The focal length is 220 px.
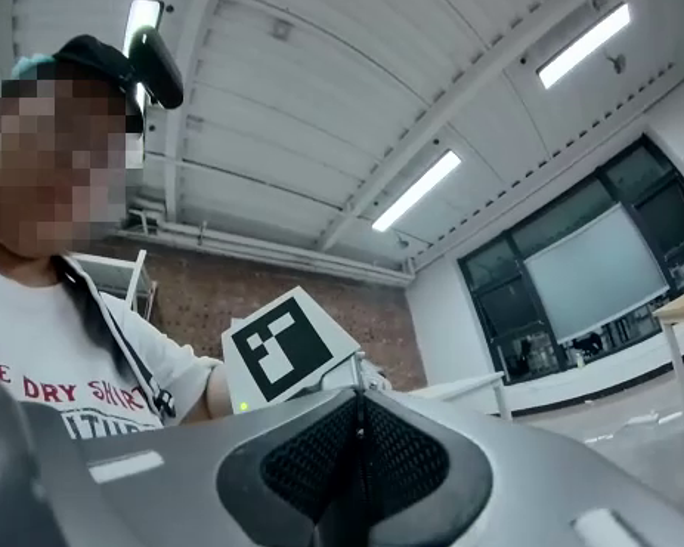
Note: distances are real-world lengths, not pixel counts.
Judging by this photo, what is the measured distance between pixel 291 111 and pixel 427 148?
133.0 centimetres

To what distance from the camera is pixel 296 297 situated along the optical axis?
15.3 centimetres

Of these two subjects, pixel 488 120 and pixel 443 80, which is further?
pixel 488 120

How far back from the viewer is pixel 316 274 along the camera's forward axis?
10.623 feet

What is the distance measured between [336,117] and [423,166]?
1043 mm

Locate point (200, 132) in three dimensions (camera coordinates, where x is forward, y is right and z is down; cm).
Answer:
(163.0, -126.8, -123.9)

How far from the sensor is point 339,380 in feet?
0.411

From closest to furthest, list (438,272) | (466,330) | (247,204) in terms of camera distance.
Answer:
(247,204), (466,330), (438,272)

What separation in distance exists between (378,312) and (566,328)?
2681mm

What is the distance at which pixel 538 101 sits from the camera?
1378 millimetres

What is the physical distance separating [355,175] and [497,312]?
2716 mm

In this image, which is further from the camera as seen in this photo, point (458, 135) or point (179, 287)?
point (179, 287)

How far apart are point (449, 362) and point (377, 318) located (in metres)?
1.367

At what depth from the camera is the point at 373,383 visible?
0.457 feet

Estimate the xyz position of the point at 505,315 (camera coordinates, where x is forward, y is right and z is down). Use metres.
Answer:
(2.676, 2.328, 0.599)

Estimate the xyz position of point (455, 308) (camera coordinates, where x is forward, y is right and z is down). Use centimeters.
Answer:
(323.5, 179.1, 54.9)

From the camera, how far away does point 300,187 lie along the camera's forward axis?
232.4 centimetres

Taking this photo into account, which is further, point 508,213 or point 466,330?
point 466,330

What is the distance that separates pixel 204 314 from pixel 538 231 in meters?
4.313

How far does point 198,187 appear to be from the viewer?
2.114 meters

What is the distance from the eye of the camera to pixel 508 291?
8.832ft

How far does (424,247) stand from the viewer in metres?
3.559

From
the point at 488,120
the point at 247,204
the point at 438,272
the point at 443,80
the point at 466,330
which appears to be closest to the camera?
the point at 443,80
